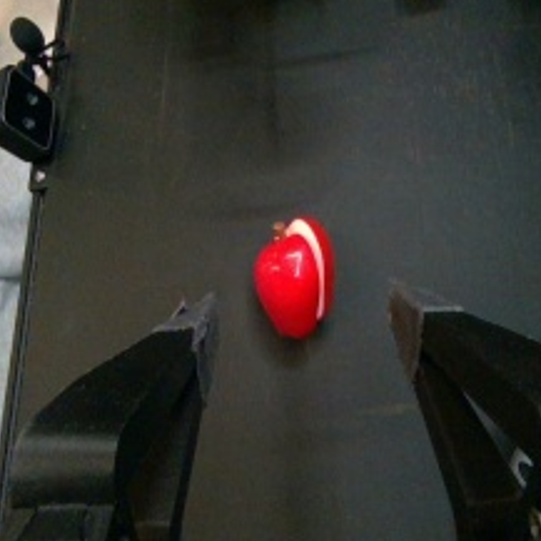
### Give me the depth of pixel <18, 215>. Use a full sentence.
The distance from the camera to pixel <18, 215> is 48.2 centimetres.

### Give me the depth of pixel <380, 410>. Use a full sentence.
The distance from the camera to pixel <380, 410> is 26.2 centimetres.

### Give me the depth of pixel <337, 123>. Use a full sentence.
The distance from the camera to pixel <337, 123> is 31.9 centimetres.

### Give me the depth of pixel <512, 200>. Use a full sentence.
The distance from the camera to pixel <512, 200> is 28.0 centimetres.

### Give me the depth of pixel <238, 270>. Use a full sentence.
The distance from the camera to pixel <238, 270> is 30.2 centimetres.

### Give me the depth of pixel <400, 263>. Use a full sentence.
The distance from the camera to pixel <400, 263> is 28.3 centimetres.

